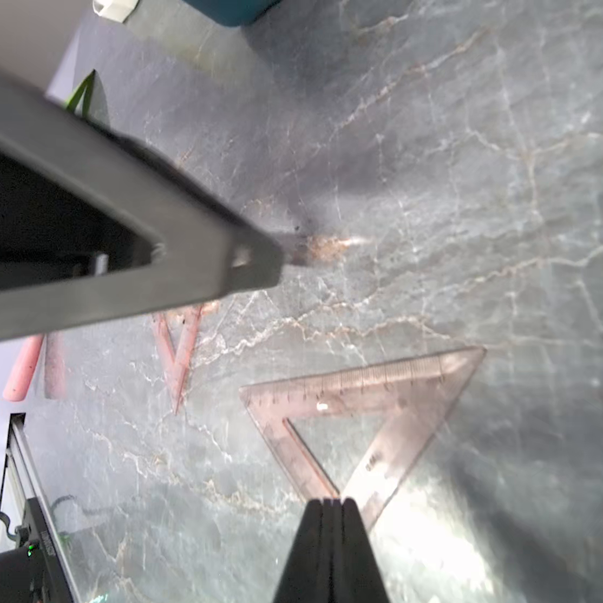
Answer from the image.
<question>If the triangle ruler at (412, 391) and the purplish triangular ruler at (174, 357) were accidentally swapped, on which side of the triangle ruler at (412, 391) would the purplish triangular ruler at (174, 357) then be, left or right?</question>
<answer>right</answer>
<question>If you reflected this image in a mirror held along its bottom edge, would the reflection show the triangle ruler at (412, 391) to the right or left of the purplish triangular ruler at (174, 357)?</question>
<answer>right</answer>
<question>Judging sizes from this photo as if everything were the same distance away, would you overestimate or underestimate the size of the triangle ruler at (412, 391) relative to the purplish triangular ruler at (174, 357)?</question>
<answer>overestimate</answer>
